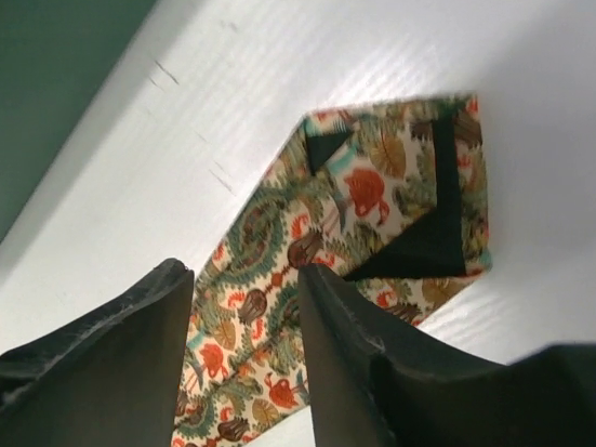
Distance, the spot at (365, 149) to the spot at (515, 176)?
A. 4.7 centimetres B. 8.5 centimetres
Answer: A.
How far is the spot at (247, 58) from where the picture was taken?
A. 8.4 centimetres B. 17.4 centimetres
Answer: B.
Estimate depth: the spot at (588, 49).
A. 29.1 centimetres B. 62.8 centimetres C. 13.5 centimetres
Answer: C.
